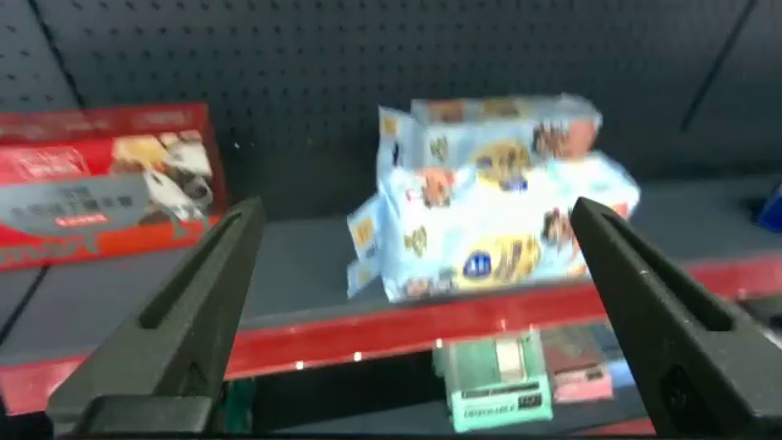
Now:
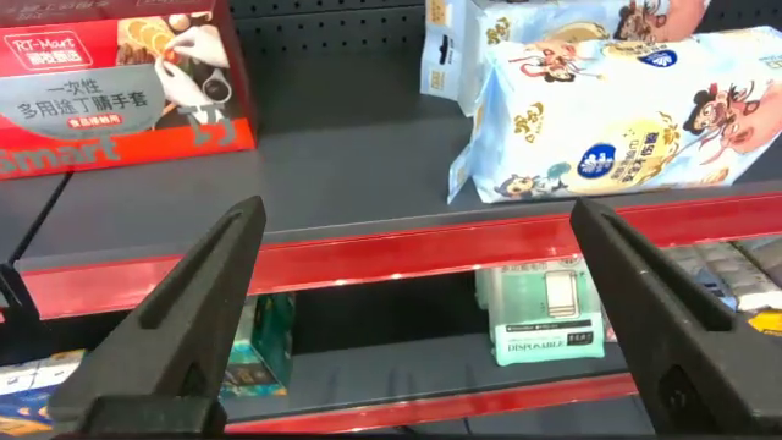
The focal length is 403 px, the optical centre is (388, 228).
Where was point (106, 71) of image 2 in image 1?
[99, 179]
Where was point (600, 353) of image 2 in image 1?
[549, 415]
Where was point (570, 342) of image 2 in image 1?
[521, 406]
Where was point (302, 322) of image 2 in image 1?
[263, 397]
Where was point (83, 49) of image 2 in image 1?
[81, 162]
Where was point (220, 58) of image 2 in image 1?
[203, 167]
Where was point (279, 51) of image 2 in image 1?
[250, 147]
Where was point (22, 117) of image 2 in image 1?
[13, 218]
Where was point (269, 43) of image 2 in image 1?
[241, 140]
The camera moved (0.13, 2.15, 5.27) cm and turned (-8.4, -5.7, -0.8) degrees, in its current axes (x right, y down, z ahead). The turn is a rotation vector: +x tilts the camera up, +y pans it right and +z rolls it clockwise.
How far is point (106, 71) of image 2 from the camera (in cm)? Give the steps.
In image 1: (99, 179)
Lens distortion: small
Without the rotation = (99, 179) rotated by (8.4, 5.7, 0.8) degrees = (150, 119)
Disparity in y = 119 - 71 = 48 px
Pixels from centre = 119 - 228 = -109 px
Depth = (focal length * move down - pixels from centre * move ahead) / disparity = (403 * 2.15 - (-109) * 5.27) / 48 = (866.45 - (-574.43)) / 48 = 1440.88 / 48 = 30.0 cm
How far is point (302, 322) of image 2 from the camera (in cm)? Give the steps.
In image 1: (263, 397)
Lens distortion: small
Without the rotation = (263, 397) rotated by (8.4, 5.7, 0.8) degrees = (309, 327)
Disparity in x = 309 - 302 = 7 px, too small to triangulate
Depth ≈ 67.4 cm
